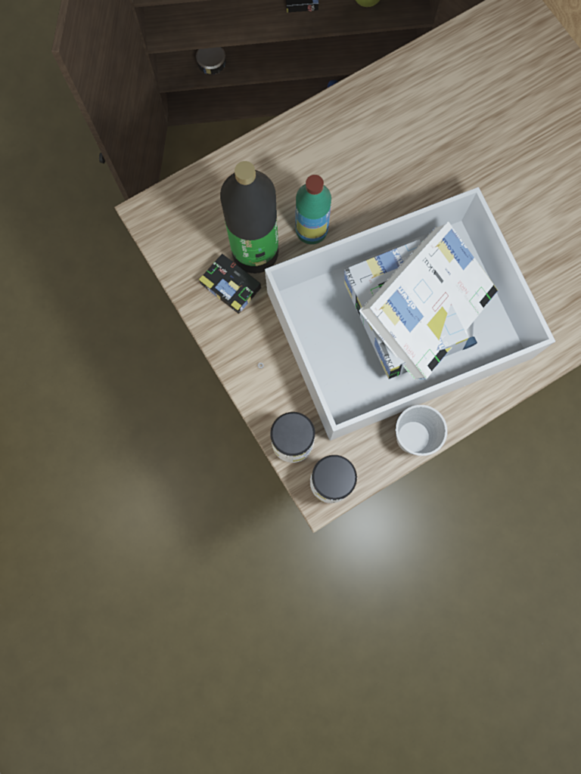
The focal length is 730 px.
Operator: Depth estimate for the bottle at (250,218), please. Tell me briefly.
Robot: 1.14 meters, roughly.
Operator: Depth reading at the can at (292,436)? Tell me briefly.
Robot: Around 1.20 meters.
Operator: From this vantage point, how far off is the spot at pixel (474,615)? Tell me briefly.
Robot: Roughly 2.02 meters from the viewpoint.
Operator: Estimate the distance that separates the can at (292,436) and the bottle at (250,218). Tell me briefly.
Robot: ~0.35 meters
